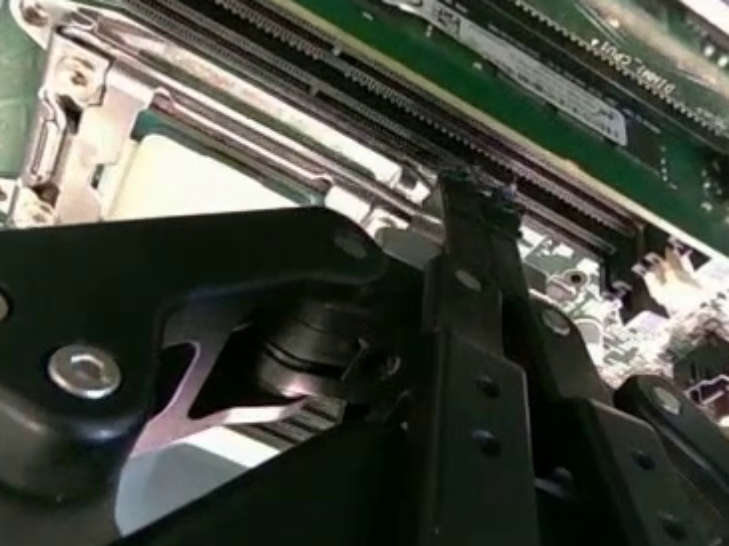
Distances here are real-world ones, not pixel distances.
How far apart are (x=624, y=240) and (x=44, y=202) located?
13.1 cm

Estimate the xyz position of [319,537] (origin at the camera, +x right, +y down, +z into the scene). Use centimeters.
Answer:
(-0.4, 2.4, 7.1)

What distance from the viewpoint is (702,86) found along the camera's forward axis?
0.454 ft

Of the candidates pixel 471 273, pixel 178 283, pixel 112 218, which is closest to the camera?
pixel 178 283

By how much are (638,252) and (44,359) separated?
0.12 m

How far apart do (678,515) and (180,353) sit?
2.37 inches

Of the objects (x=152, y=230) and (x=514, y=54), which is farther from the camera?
(x=514, y=54)

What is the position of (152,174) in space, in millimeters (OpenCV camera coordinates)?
(-45, -21, 170)

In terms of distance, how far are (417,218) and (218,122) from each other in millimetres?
45

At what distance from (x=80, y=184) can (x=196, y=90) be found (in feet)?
0.13

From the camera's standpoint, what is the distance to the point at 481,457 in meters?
0.08

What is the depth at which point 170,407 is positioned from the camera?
9.5 centimetres

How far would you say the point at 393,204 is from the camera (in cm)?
16.8

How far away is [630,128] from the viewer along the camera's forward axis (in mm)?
131

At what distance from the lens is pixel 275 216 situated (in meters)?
0.11

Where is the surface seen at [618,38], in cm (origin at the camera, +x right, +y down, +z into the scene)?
(4.4, -4.1, 13.5)

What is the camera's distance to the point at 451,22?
0.12 meters

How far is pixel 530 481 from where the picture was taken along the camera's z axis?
79 millimetres

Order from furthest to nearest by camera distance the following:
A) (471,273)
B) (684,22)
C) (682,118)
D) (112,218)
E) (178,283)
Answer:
(112,218) > (682,118) > (471,273) > (178,283) > (684,22)

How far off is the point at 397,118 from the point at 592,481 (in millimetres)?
87

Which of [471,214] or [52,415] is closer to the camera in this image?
[52,415]

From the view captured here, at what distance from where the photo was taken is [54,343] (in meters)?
0.07

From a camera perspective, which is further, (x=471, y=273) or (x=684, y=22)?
(x=471, y=273)
